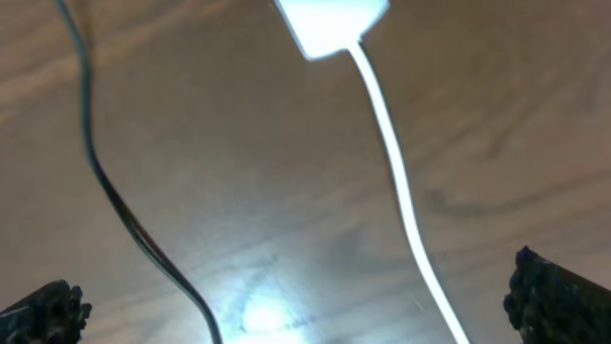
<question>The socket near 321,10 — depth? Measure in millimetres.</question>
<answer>Approximately 272 millimetres</answer>
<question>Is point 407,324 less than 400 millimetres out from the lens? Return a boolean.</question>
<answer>True</answer>
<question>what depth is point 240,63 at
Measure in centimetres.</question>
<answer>Approximately 29.8 centimetres</answer>
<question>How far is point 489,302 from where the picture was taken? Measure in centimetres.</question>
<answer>Approximately 32.7 centimetres</answer>
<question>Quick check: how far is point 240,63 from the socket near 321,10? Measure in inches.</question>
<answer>Approximately 2.7 inches</answer>
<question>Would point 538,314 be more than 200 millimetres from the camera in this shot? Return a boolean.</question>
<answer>False</answer>
